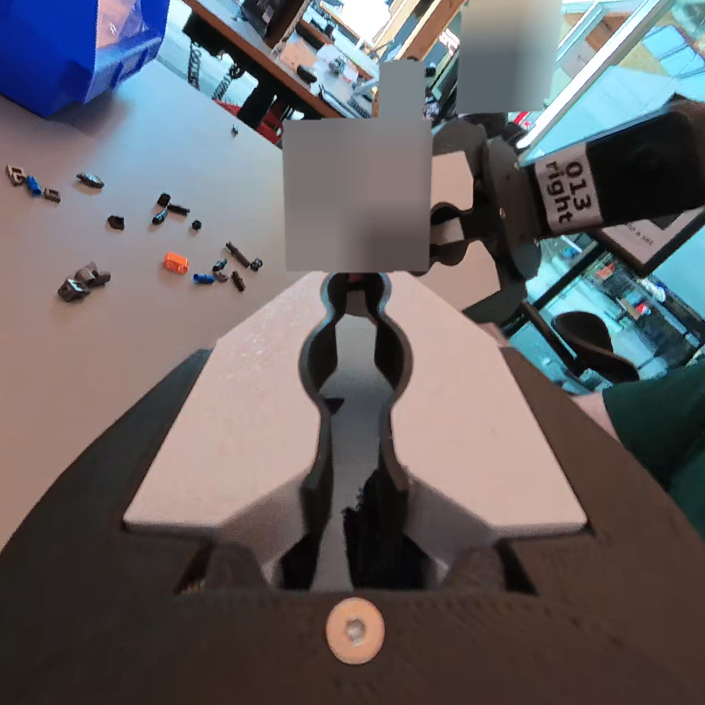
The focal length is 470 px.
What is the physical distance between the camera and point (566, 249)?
13.310 ft

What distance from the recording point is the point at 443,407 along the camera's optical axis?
8.2cm

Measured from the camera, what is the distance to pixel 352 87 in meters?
2.067

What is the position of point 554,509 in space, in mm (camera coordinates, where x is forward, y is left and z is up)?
(67, -28, -21)

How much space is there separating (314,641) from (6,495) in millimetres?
163

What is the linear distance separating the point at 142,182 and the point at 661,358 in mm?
4051

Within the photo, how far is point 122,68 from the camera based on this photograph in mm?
351

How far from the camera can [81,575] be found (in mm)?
61

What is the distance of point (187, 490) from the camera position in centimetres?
7.0

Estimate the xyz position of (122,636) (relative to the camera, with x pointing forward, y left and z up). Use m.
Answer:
(0.053, 0.024, -0.029)

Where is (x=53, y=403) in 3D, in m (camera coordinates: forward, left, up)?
(0.198, 0.123, -0.019)

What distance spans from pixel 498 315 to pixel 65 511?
0.177 m

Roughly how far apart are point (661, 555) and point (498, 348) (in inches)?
1.75

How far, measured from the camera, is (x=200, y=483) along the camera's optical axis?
0.071 meters

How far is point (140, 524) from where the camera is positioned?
0.067 metres

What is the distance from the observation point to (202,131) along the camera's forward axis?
0.478 m

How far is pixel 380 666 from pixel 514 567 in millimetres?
22
